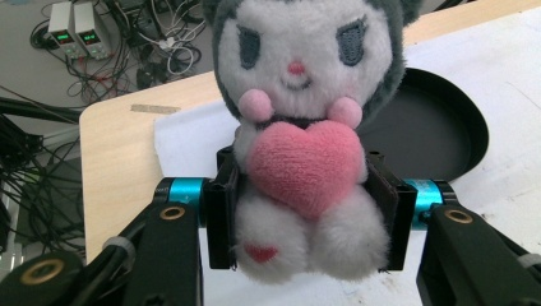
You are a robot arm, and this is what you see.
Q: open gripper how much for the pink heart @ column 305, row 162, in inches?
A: 0.9 in
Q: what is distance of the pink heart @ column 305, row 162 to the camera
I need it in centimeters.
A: 5.6 cm
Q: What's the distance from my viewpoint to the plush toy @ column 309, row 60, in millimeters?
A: 63 mm
